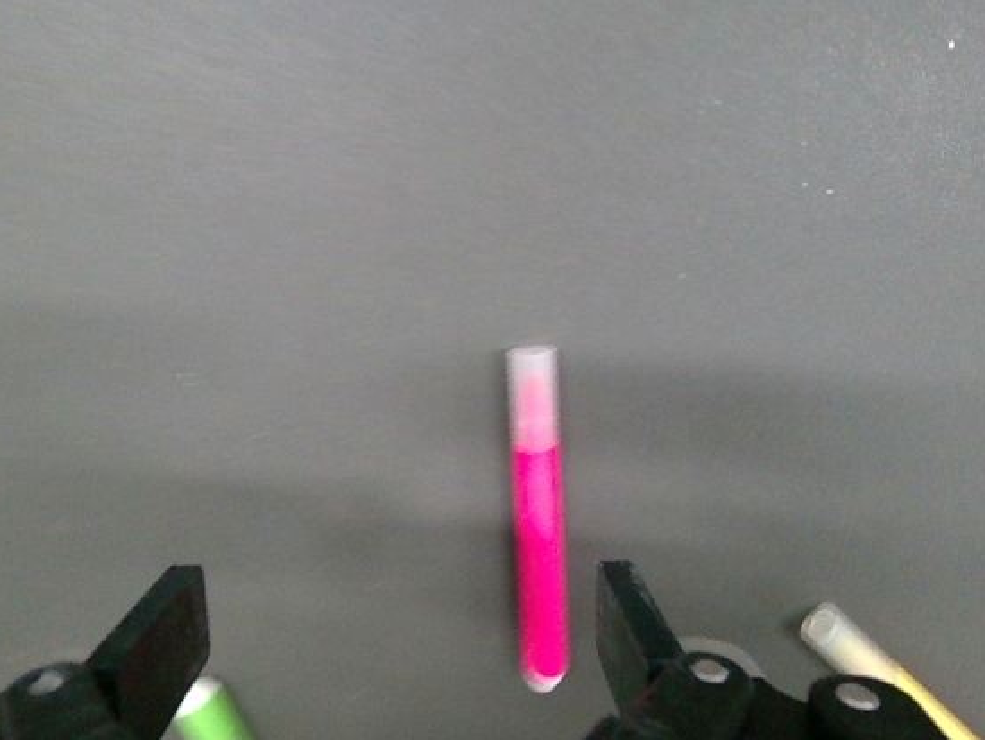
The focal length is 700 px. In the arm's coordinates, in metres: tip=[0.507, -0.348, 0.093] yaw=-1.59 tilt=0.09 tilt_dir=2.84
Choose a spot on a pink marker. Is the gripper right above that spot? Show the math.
Pink marker: at (532, 366)
Spot straight below the gripper: (426, 469)
Offset right in the picture: about 0.038 m
Offset up in the picture: about 0.041 m
Picture right, in the arm's axes = (cos(yaw), sin(yaw)) = (cos(-1.59), sin(-1.59)) = (-0.019, -1.000)
Picture up, in the arm's axes = (-sin(yaw), cos(yaw)) = (1.000, -0.019)
Move = offset right * picture right + offset up * picture up = 0.038 * (-0.019, -1.000) + 0.041 * (1.000, -0.019) = (0.040, -0.039) m
Target = tip + move = (0.507, -0.348) + (0.040, -0.039) = (0.547, -0.387) m
Distance to move = sqrt(0.040^2 + (-0.039)^2) = 0.056 m
Lined up (within 0.02 m)? 0.056 >= 0.02, so no
